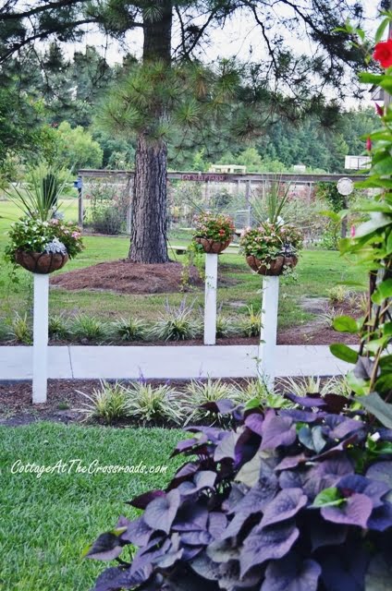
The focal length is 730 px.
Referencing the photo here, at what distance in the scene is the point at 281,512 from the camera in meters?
1.31

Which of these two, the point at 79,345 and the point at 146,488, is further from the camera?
the point at 79,345

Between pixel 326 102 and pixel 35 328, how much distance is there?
5520 mm

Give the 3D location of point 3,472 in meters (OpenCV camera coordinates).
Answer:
(-0.94, 0.86, 3.55)

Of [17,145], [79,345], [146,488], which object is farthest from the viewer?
[17,145]

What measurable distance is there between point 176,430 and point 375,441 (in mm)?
2863

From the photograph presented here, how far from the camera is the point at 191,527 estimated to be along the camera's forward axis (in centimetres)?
149

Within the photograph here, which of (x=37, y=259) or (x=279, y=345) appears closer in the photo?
(x=37, y=259)

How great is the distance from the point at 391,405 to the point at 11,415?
353cm

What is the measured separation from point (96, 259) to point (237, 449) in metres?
10.8

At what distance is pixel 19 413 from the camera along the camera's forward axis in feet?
15.2

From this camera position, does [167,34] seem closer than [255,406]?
No

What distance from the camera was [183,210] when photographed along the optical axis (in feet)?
48.4

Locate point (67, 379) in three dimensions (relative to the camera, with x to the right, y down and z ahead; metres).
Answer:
(-0.93, 0.61, 5.28)

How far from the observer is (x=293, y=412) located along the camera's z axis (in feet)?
5.17

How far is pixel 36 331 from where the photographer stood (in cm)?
479

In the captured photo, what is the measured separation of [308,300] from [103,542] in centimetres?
787

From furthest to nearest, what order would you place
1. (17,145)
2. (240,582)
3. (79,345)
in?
(17,145) > (79,345) > (240,582)

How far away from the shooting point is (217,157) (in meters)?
12.7

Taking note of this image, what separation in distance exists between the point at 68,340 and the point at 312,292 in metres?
4.21

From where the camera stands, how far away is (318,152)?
19.2 meters

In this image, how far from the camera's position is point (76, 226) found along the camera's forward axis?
5.32 m

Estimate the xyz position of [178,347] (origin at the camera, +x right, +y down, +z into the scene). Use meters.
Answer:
(-0.15, 0.46, 6.37)
